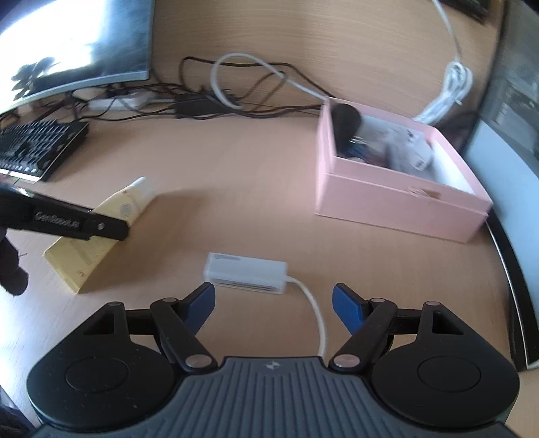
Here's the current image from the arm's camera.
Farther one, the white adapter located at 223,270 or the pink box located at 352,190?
pink box

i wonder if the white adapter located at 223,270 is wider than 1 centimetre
Yes.

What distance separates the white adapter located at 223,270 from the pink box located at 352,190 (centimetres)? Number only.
13.5

